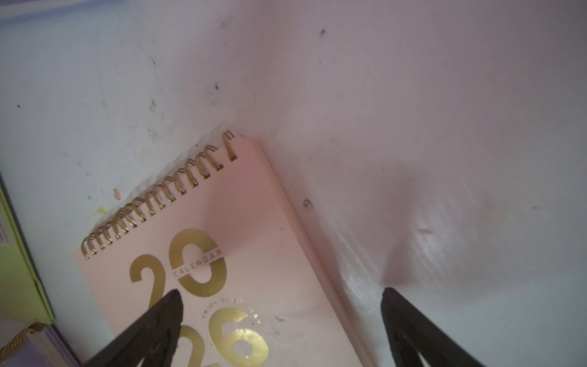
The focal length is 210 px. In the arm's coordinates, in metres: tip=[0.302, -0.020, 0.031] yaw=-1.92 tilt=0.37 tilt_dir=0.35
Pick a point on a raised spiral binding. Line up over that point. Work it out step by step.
Raised spiral binding: pixel (158, 203)
Spot straight below the gripper: (292, 279)
Offset right in the picture ≈ -0.080 m
Offset up in the picture ≈ 0.034 m
Picture right, in the arm's axes = (cos(yaw), sin(yaw)) = (cos(-1.92), sin(-1.92)) = (-0.342, -0.940)
Picture up, in the arm's axes = (-sin(yaw), cos(yaw)) = (0.940, -0.342)
Move = offset right * picture right + offset up * picture up = -0.080 * (-0.342, -0.940) + 0.034 * (0.940, -0.342) = (0.059, 0.064) m
Target = tip + move = (0.302, -0.020) + (0.059, 0.064) = (0.361, 0.044) m
Length of the move = sqrt(0.059^2 + 0.064^2) = 0.087 m
Lined up before moving (within 0.02 m)? 0.087 >= 0.02, so no
